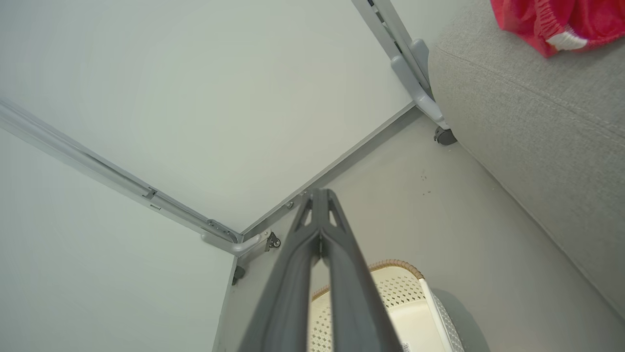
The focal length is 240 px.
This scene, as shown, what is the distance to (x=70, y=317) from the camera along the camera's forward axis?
1.771ft

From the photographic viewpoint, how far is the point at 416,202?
635mm

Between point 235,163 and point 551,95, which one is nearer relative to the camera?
point 551,95

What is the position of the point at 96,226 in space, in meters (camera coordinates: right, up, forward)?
(-0.631, -0.149, 0.687)

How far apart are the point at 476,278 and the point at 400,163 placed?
1.299ft

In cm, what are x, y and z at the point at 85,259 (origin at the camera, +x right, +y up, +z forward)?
(-60.8, -22.5, 62.4)

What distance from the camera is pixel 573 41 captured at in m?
0.176

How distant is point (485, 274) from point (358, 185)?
0.463m

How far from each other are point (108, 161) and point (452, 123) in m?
1.091

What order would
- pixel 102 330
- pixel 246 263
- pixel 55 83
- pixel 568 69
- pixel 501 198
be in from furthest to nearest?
1. pixel 246 263
2. pixel 55 83
3. pixel 102 330
4. pixel 501 198
5. pixel 568 69

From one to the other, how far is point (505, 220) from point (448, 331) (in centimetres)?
27.4

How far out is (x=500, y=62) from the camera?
26.9 cm

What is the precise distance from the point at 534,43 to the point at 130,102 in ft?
3.108

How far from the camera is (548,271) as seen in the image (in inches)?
14.68

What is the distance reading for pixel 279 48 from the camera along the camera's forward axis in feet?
2.218

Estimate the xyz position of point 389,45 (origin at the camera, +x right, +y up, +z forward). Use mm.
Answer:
(225, 376, 681)

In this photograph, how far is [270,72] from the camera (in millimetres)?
711

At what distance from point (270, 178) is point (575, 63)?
0.850m

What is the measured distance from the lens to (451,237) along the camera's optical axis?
1.697ft

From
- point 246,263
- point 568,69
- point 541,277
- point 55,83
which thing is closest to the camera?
point 568,69

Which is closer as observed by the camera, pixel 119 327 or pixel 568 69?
pixel 568 69

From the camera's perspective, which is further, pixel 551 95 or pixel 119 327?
pixel 119 327

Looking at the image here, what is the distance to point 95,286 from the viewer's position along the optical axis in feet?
2.003
